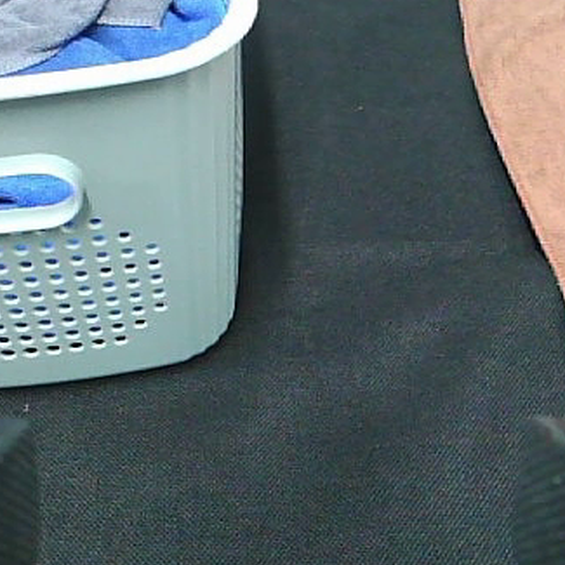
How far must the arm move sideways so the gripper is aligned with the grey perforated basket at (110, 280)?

6.8 cm to the left

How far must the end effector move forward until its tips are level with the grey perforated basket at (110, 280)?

23.7 cm

